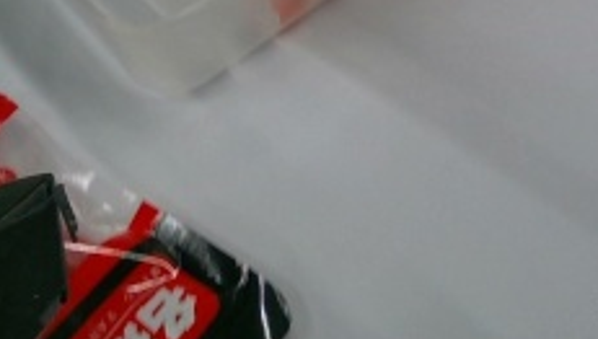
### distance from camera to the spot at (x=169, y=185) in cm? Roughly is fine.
21cm

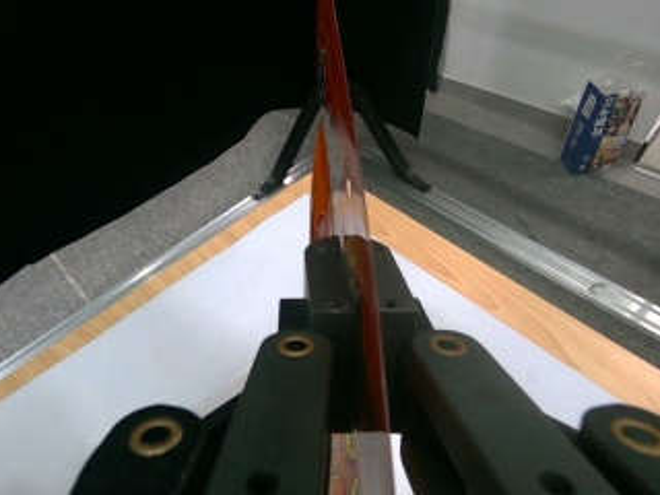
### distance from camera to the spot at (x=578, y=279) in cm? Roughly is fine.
121cm

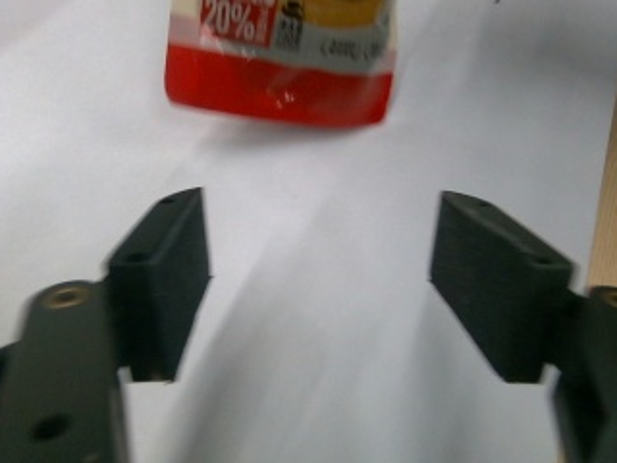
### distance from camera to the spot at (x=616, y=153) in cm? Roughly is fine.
20cm

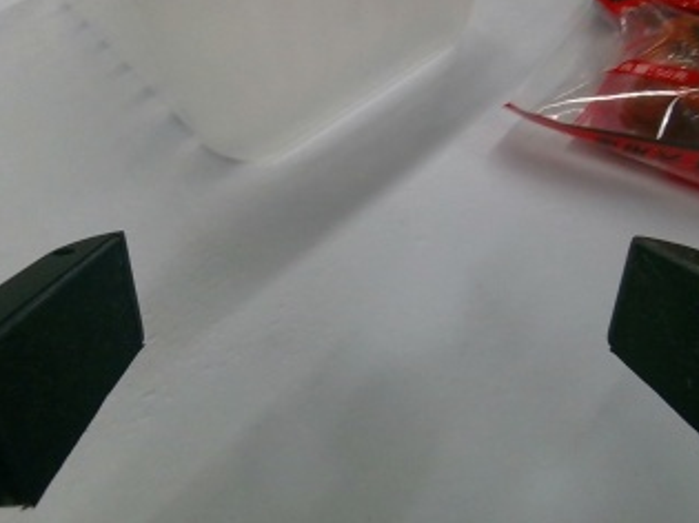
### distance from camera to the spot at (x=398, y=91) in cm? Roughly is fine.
20cm

